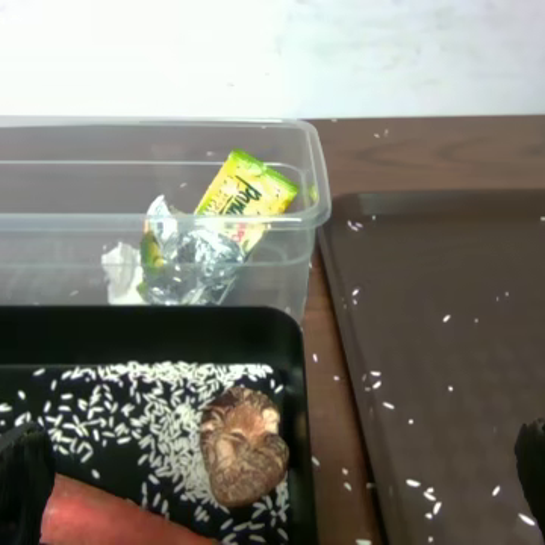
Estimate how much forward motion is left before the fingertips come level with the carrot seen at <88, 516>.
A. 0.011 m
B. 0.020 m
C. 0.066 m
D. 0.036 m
C.

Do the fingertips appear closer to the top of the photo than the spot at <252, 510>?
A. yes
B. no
A.

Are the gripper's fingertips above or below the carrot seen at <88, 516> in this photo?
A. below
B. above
B.

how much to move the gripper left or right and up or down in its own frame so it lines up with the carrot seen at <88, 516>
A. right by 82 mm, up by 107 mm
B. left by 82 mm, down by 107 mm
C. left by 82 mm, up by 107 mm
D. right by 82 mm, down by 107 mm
B.

